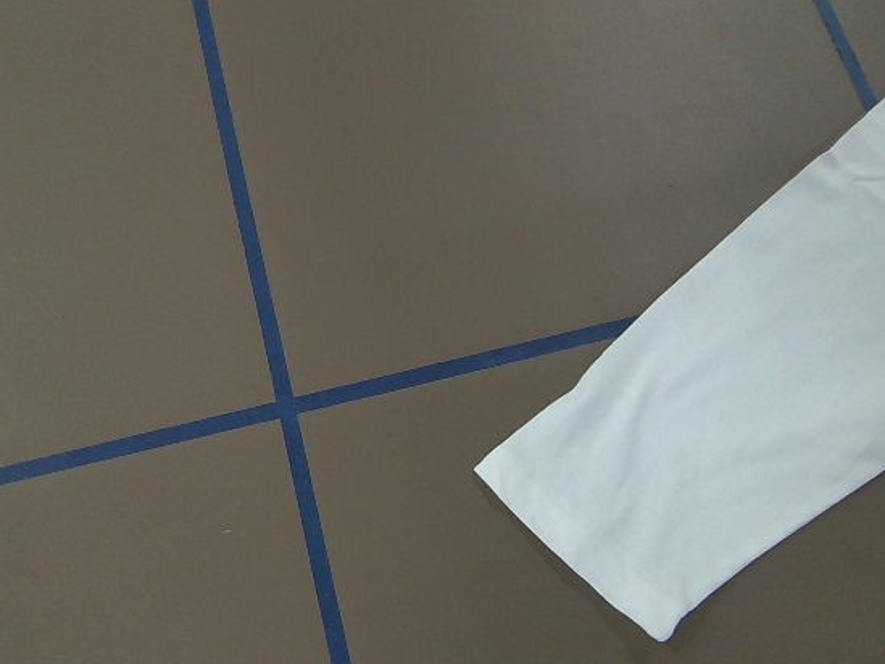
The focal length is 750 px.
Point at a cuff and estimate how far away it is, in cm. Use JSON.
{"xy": [576, 540], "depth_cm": 40.5}
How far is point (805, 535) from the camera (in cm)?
40.6
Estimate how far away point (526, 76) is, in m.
0.480
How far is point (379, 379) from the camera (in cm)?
43.0
